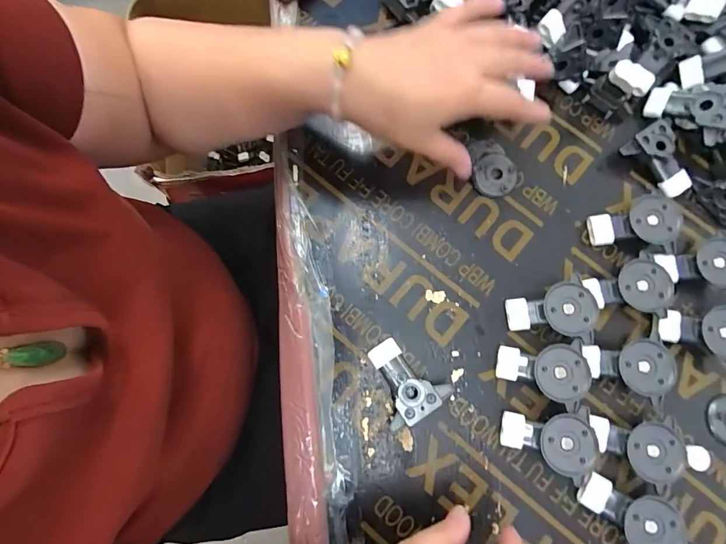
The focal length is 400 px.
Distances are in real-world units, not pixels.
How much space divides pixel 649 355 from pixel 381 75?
0.300m

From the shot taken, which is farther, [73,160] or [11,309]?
[73,160]

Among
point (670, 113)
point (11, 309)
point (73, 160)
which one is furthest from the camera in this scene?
point (670, 113)

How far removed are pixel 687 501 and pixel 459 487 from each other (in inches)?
7.21

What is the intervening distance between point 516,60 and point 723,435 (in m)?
0.351

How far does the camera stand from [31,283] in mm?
187

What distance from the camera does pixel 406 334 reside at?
0.344 meters

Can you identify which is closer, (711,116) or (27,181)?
(27,181)

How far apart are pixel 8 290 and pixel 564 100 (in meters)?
0.454

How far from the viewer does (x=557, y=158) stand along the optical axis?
0.378 m

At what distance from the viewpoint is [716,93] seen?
1.127ft

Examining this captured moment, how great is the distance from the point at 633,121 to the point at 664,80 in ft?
0.154

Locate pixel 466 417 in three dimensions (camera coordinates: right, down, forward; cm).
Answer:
(8.6, 12.1, 33.2)

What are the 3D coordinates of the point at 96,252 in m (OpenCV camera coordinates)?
(-0.153, -0.011, 0.229)

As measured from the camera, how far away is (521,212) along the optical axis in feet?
1.212

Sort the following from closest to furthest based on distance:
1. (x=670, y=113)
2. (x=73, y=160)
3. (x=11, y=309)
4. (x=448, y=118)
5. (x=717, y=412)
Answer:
(x=11, y=309) → (x=73, y=160) → (x=448, y=118) → (x=717, y=412) → (x=670, y=113)

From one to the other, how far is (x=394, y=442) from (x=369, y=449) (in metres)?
0.021

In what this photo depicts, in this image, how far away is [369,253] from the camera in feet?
1.176

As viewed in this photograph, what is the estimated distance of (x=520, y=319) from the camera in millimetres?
339

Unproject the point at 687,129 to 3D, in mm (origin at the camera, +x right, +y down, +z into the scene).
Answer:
(303, -133, 370)

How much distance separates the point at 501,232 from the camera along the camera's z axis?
0.364 meters

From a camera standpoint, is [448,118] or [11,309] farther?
[448,118]

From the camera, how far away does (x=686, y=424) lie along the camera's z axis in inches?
13.17
